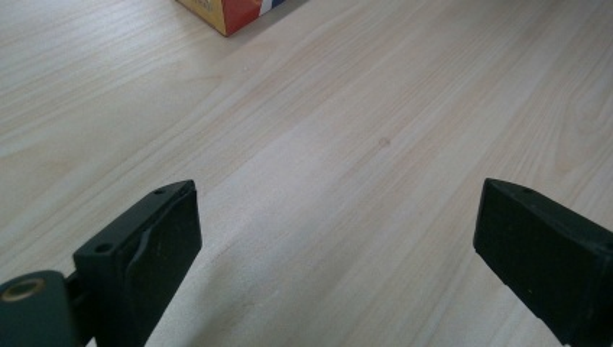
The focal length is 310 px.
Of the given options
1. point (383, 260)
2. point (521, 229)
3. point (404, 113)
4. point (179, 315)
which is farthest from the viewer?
point (404, 113)

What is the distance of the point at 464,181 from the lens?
16.0 centimetres

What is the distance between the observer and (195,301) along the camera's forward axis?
0.120m

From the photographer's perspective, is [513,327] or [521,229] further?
[513,327]

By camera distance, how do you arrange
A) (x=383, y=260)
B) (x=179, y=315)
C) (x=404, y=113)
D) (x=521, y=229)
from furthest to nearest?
(x=404, y=113), (x=383, y=260), (x=179, y=315), (x=521, y=229)

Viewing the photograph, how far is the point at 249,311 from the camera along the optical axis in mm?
121

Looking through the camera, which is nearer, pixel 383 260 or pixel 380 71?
pixel 383 260

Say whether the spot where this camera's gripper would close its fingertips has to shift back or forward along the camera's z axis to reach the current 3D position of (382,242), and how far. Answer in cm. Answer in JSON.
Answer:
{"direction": "forward", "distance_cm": 2.7}

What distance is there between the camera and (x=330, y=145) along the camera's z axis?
0.157m

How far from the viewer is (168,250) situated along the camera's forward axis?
0.246ft

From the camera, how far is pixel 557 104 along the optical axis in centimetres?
19.4

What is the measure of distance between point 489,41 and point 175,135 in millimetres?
208

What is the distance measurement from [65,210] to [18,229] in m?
0.017

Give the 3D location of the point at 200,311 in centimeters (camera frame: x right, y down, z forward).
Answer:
(-4.0, 5.2, 11.9)

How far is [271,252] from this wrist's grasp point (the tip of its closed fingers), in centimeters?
4.0

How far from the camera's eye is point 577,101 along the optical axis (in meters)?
0.198

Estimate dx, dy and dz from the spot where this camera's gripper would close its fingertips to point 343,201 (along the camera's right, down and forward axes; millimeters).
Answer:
(7, 5, 32)

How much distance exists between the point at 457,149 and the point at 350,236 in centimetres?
7.9

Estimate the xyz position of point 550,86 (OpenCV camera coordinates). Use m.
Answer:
(0.157, -0.057, 0.200)

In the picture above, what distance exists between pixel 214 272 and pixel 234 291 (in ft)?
0.036

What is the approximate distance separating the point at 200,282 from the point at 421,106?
144 mm

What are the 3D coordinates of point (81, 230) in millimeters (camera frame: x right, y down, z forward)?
(-90, 23, 124)

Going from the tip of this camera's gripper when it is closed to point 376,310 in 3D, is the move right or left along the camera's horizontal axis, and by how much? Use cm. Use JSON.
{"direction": "right", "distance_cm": 1.9}

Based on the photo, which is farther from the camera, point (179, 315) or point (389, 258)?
point (389, 258)

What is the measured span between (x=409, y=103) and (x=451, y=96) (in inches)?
1.12

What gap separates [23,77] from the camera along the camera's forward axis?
0.491 ft

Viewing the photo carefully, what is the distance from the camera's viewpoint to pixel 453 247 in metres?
0.144
